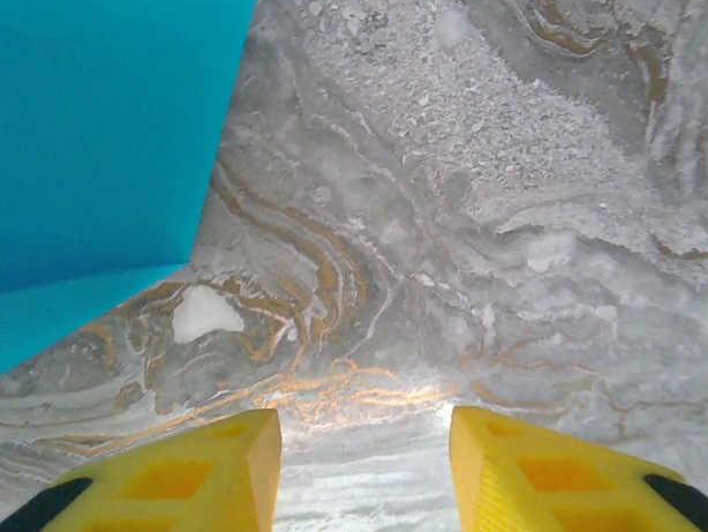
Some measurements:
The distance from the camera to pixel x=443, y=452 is 18.0 cm.
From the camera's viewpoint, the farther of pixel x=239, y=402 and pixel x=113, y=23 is pixel x=239, y=402.
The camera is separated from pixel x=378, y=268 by 16.0 cm.
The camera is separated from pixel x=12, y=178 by 12.1 cm.
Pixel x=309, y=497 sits 16.5 cm from the camera.
